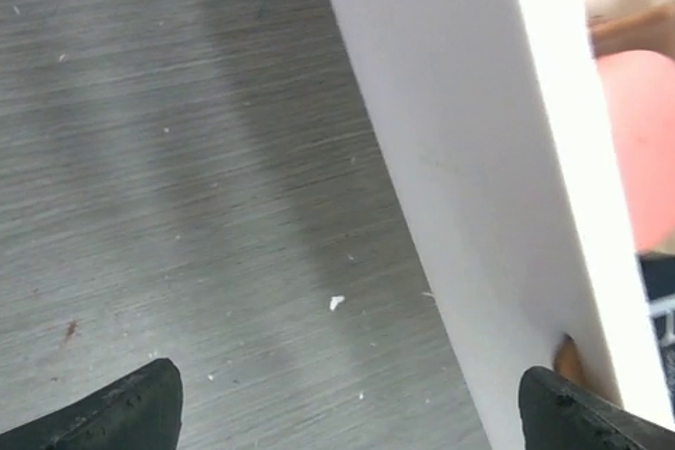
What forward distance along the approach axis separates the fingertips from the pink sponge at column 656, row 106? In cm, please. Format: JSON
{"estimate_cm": 6.2}
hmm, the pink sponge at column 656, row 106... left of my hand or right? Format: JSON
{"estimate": "right"}
